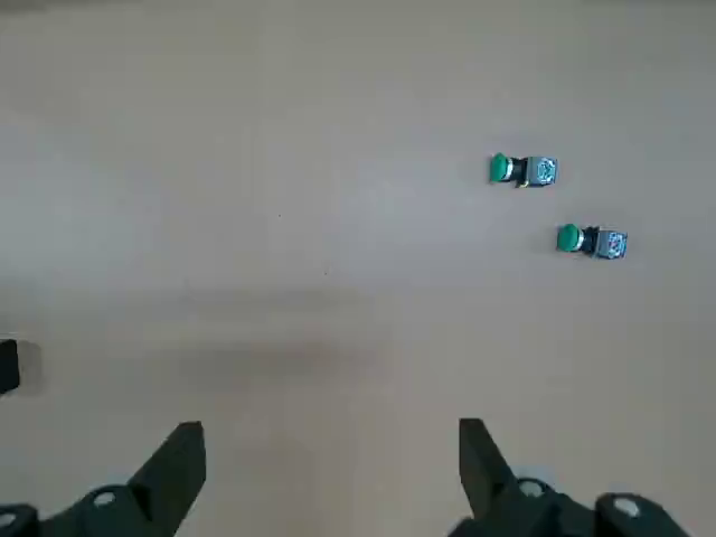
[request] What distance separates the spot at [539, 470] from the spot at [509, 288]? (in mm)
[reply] Around 265 millimetres.
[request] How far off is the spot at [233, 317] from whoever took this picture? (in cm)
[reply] It's roughly 60.2 centimetres from the lens.
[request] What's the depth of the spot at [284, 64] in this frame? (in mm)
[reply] It's 573 millimetres away.
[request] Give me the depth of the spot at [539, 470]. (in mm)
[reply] Roughly 611 millimetres from the viewpoint.
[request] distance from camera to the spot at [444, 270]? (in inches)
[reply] It's 23.3 inches away.
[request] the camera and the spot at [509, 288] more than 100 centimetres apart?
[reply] No
